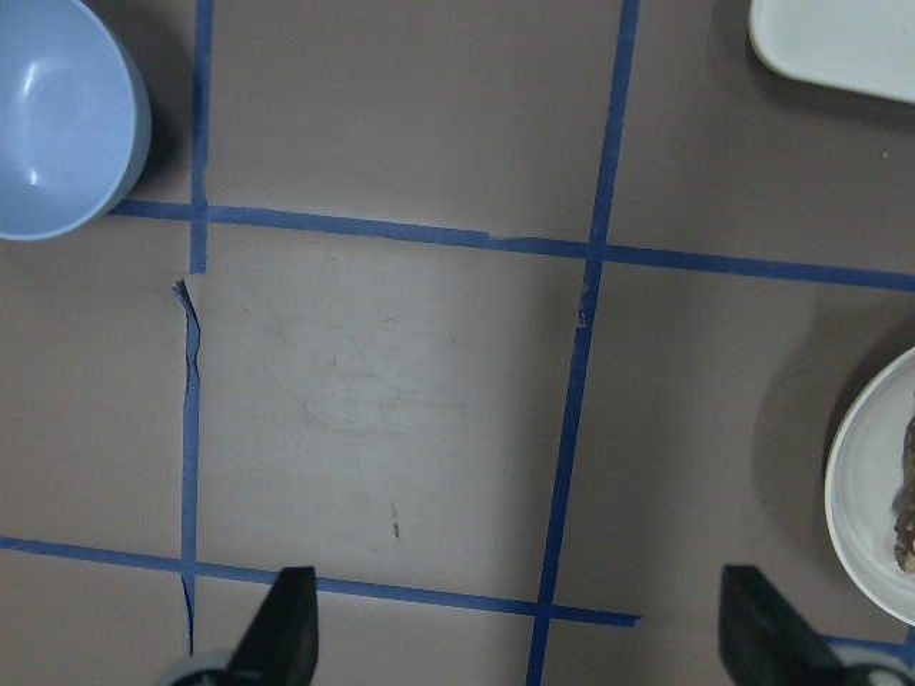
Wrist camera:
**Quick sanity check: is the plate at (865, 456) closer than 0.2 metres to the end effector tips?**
No.

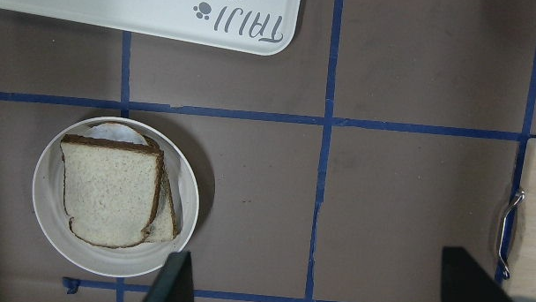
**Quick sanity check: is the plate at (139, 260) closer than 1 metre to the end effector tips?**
Yes.

